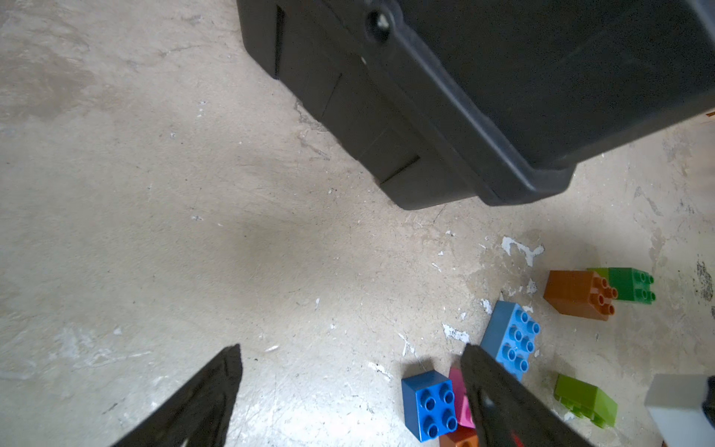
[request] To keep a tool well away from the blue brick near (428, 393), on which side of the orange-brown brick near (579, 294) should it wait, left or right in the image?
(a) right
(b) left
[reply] a
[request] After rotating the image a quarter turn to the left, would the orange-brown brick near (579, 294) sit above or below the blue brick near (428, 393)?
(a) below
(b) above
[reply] b
